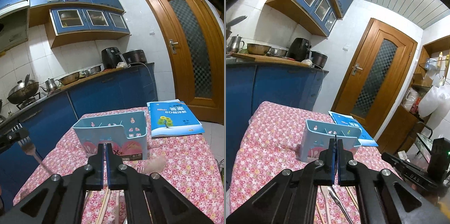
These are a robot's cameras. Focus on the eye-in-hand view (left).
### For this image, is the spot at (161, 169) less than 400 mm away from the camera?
Yes.

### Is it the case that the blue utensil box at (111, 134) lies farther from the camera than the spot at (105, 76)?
No.

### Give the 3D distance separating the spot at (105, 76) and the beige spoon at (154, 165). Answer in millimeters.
Somewhere around 773 mm.

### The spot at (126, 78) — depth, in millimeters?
The camera is 1012 mm from the spot at (126, 78).

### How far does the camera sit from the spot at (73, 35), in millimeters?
The camera is 853 mm from the spot at (73, 35).

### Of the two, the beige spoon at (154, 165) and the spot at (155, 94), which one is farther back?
The spot at (155, 94) is farther.

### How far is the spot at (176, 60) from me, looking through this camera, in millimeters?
Close to 975 mm.

